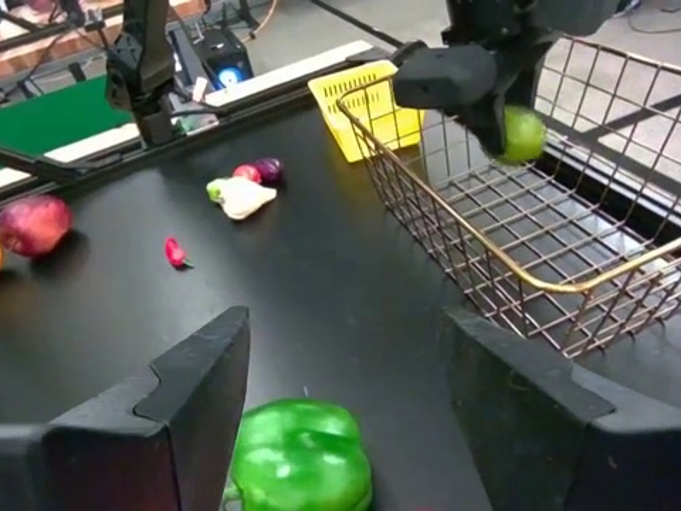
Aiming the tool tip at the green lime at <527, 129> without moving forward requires 16.2 cm right and 1.9 cm up.
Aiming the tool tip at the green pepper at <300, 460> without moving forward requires 1.7 cm left and 12.5 cm down.
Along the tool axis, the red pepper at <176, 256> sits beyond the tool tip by 35.5 cm.
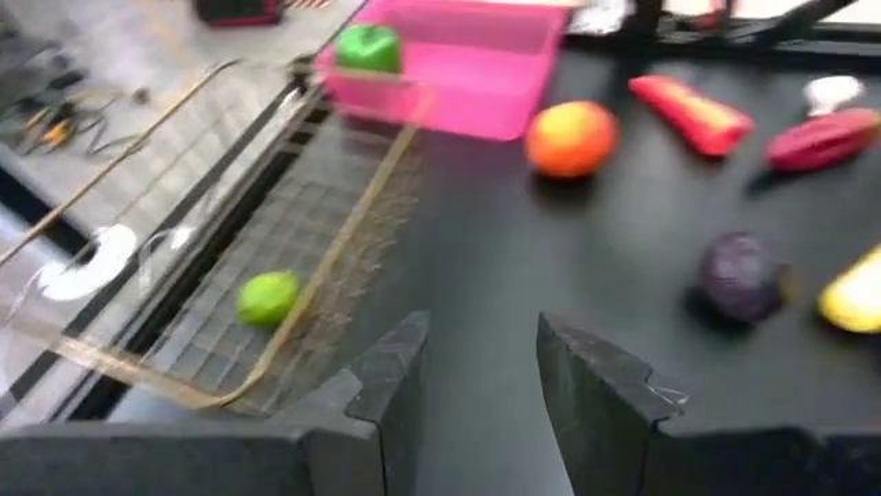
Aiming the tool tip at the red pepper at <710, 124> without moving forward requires 25.8 cm right and 2.4 cm up.
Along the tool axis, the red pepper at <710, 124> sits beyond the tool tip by 36.8 cm.
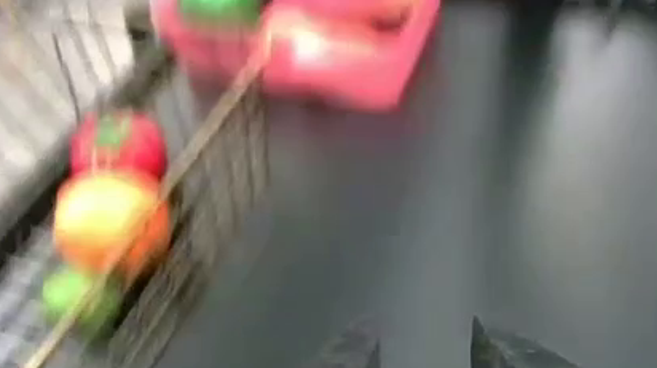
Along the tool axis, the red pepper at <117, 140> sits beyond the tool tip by 29.4 cm.
